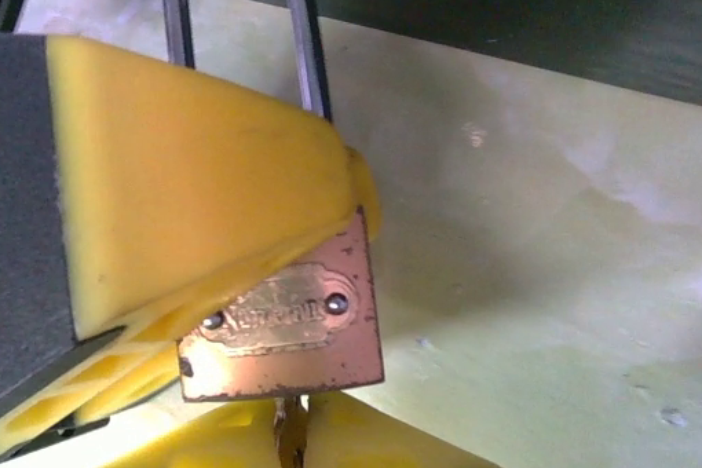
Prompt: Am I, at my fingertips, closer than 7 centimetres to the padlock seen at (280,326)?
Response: Yes

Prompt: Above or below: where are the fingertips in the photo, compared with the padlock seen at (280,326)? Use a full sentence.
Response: The fingertips appear below the padlock seen at (280,326) in the photo.

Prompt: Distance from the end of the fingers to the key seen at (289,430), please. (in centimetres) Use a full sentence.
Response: The distance separating the key seen at (289,430) from the fingertips is 1.7 centimetres.

